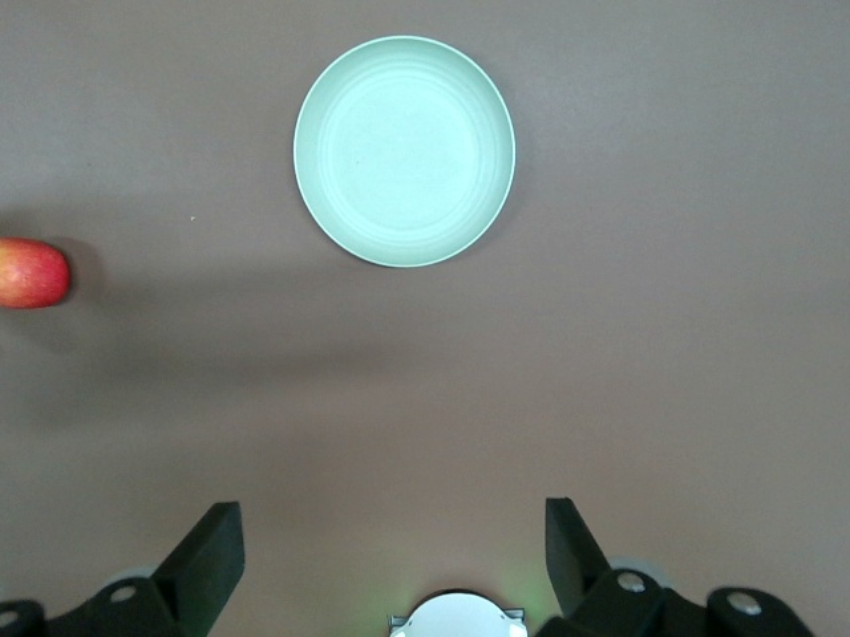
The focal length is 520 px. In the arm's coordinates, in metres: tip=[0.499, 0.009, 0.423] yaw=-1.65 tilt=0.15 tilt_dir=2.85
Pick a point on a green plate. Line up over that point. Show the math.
Green plate: pixel (405, 146)
Where the gripper would land: (425, 276)
Offset right in the picture ≈ -0.019 m
Offset up in the picture ≈ 0.139 m
Picture right, in the arm's axes = (cos(yaw), sin(yaw)) = (cos(-1.65), sin(-1.65)) = (-0.079, -0.997)
Picture up, in the arm's axes = (-sin(yaw), cos(yaw)) = (0.997, -0.079)
Move = offset right * picture right + offset up * picture up = -0.019 * (-0.079, -0.997) + 0.139 * (0.997, -0.079) = (0.140, 0.008) m
New position = tip + move = (0.499, 0.009) + (0.140, 0.008) = (0.639, 0.017) m
Distance to move = sqrt(0.140^2 + 0.008^2) = 0.140 m
Lined up before the move (within 0.02 m)? 0.140 >= 0.02, so no
